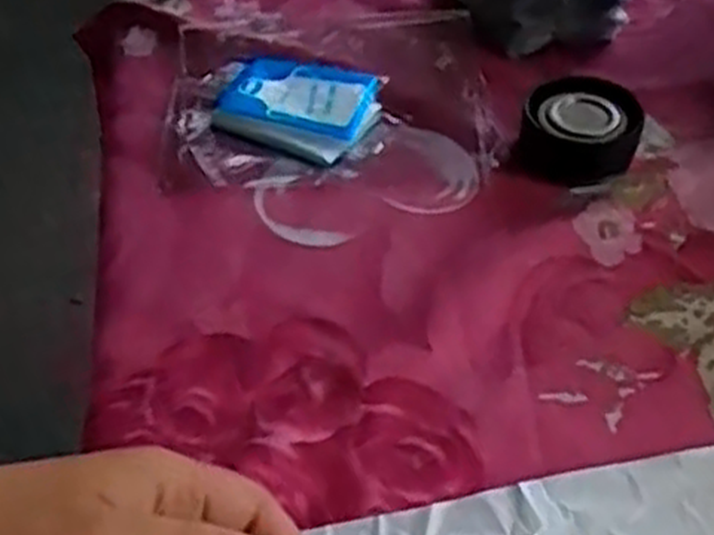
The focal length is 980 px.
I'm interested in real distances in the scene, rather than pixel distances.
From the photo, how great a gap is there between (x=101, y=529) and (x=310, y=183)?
1.025 feet

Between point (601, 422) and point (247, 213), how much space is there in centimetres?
21.9

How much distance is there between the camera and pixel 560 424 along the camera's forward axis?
1.482 feet

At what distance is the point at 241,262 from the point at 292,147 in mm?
89

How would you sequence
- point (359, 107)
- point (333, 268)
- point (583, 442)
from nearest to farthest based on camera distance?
point (583, 442) → point (333, 268) → point (359, 107)

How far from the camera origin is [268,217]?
540mm

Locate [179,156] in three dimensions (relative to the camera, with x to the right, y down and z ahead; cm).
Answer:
(-10.6, -6.6, 57.8)

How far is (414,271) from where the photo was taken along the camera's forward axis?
0.51m

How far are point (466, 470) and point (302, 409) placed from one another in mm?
79

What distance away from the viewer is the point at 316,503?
16.57 inches

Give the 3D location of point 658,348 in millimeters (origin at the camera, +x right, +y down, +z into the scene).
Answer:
(146, 39, 480)

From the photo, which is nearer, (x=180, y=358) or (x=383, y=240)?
(x=180, y=358)

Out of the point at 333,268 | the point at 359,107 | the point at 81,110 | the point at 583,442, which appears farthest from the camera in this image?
the point at 81,110

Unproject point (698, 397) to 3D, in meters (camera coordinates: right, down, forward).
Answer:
(0.159, 0.060, 0.462)

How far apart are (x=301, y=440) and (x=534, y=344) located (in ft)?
0.41

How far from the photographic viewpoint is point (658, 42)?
663 millimetres

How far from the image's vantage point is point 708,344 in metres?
0.48

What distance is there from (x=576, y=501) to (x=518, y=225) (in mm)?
168

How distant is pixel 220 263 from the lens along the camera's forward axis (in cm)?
51.7

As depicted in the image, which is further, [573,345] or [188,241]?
[188,241]

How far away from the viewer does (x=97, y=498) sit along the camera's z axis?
11.14 inches

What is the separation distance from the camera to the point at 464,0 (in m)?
0.66

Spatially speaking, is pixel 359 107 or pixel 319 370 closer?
pixel 319 370
